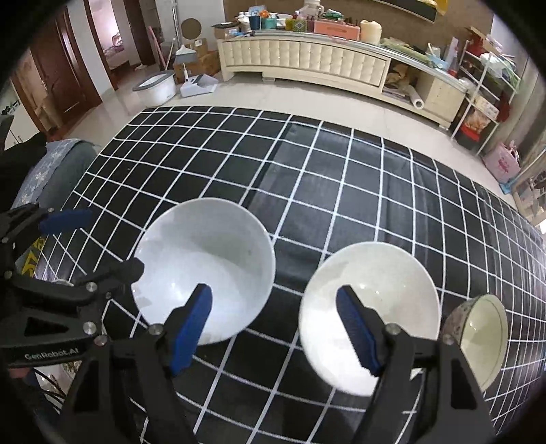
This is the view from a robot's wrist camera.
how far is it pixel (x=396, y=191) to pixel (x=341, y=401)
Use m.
0.248 meters
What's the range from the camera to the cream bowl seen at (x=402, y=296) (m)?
0.147 meters
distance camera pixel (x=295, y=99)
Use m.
1.083 meters
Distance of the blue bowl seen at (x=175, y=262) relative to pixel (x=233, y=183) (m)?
can't see any blue bowl
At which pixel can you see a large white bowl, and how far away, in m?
(x=205, y=266), 0.183 meters
